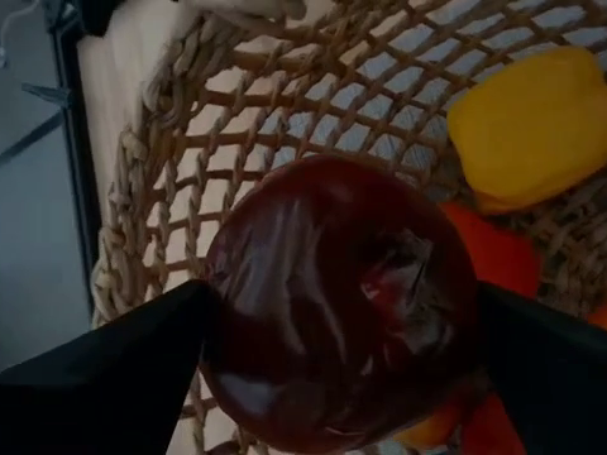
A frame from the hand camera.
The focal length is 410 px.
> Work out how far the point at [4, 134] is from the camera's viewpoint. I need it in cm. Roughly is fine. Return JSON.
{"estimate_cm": 228}
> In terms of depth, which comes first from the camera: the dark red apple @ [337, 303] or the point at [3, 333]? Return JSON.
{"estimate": "dark red apple @ [337, 303]"}
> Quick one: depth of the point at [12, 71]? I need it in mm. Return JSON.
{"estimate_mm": 2274}
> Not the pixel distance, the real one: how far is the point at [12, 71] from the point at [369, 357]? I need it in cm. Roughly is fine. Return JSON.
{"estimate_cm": 287}
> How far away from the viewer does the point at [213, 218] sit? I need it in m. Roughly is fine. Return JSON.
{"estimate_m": 0.21}
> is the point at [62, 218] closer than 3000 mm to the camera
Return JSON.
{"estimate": true}
